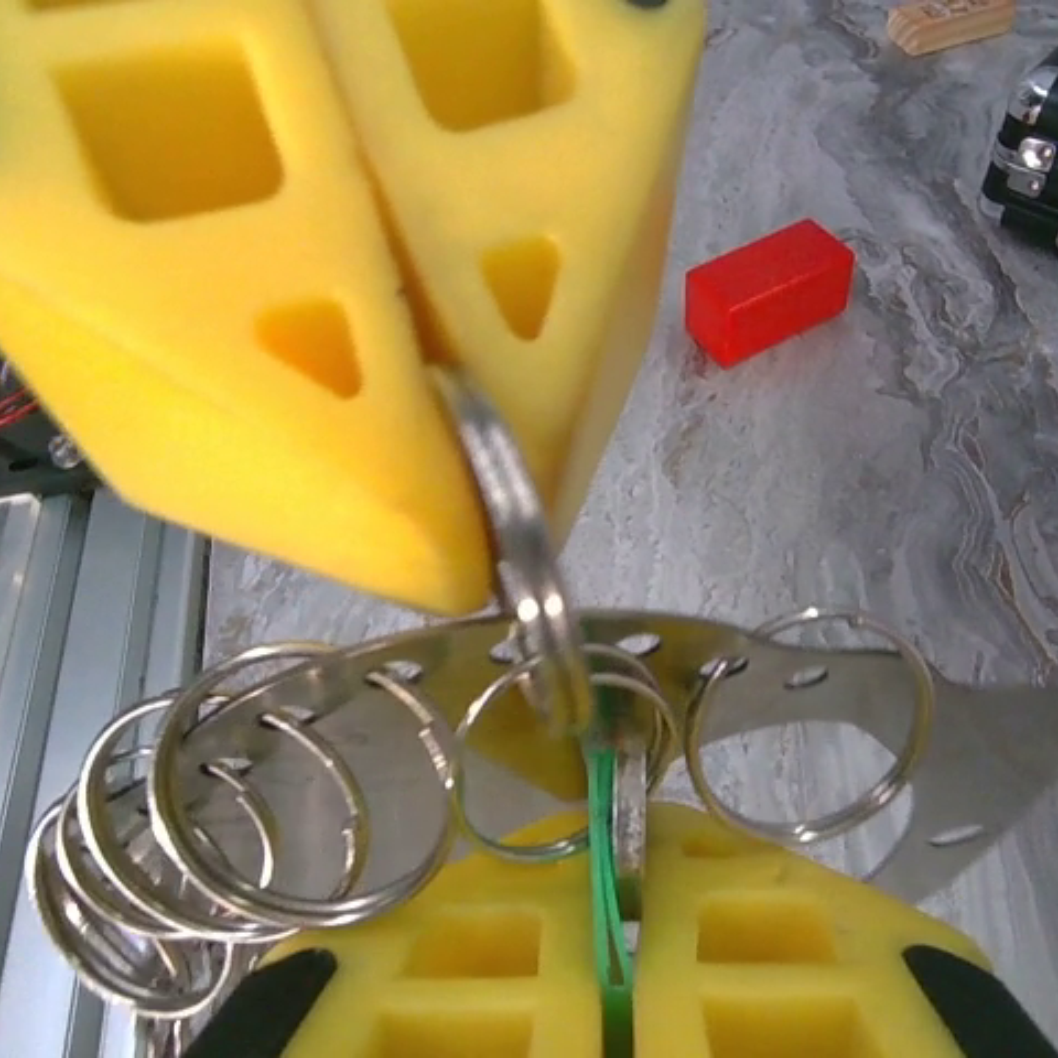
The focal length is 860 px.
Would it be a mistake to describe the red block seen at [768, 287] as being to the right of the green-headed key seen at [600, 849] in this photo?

No

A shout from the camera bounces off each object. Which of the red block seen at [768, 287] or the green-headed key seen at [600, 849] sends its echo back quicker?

The green-headed key

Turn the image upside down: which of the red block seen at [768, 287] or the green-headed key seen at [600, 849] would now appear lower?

The red block

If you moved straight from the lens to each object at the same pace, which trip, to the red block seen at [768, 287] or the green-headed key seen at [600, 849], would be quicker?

The green-headed key

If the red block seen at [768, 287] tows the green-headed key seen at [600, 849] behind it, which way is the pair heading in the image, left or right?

Right

